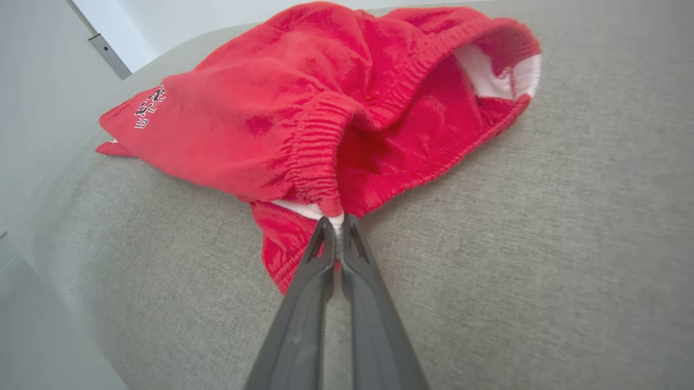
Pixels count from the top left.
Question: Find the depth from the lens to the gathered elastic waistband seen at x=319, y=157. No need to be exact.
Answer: 112 mm

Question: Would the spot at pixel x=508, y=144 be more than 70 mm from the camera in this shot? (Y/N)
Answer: Y

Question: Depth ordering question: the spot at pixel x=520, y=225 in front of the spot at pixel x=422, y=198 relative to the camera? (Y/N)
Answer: Y

